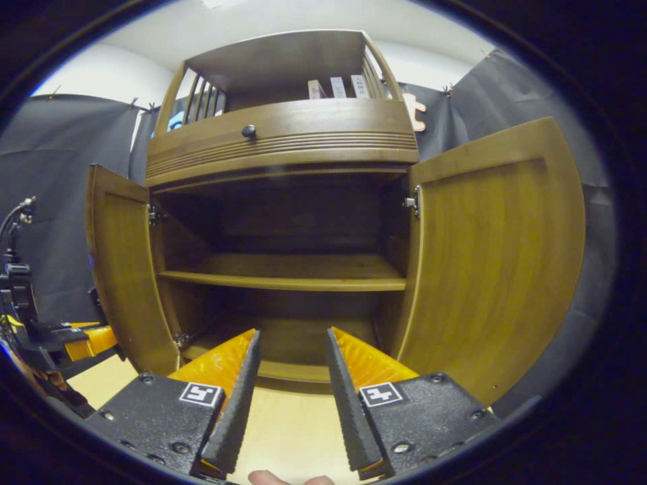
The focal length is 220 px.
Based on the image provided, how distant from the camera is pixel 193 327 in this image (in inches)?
18.40

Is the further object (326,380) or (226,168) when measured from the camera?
(326,380)

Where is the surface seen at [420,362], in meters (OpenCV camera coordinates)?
(0.153, 0.197, 0.254)

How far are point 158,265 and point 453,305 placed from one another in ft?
1.708

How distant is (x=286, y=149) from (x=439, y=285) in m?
0.303

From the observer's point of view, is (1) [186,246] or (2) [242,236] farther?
(2) [242,236]

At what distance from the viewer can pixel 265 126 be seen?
0.978 feet

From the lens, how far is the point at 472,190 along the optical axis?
0.169m

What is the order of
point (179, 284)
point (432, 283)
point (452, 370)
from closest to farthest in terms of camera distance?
point (452, 370) < point (432, 283) < point (179, 284)

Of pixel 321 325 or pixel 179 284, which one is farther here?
pixel 321 325

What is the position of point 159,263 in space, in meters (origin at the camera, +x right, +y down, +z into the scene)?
(-0.350, 0.049, 0.366)

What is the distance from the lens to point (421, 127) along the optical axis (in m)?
0.816

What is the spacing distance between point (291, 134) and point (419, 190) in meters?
0.214

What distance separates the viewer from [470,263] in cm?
18.0

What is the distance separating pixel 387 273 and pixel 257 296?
479 millimetres

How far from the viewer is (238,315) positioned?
65.0cm

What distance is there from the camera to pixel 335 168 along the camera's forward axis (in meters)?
0.309

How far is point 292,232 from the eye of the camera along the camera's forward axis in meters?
0.631

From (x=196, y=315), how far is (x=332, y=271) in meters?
0.410

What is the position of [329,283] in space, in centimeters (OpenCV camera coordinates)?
(1.0, 7.3, 33.8)

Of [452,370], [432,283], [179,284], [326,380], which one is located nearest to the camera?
[452,370]

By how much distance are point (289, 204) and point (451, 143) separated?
33.86 inches

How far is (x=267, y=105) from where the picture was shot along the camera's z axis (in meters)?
0.296
